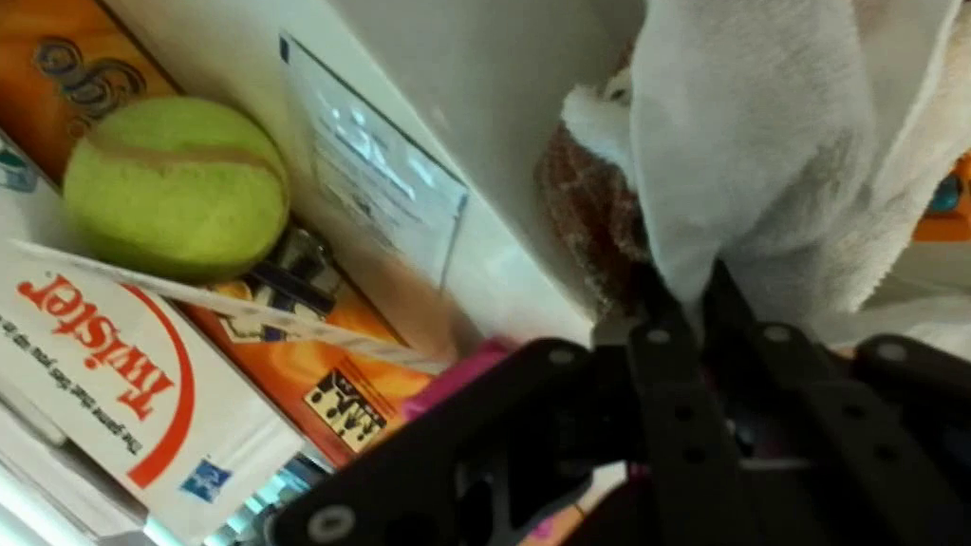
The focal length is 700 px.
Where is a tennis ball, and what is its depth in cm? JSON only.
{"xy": [176, 180], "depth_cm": 20.0}
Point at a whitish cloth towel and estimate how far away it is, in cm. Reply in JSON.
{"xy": [825, 73], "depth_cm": 12.2}
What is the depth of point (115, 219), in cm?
19.8
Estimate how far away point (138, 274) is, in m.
0.194
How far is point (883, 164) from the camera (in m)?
0.129
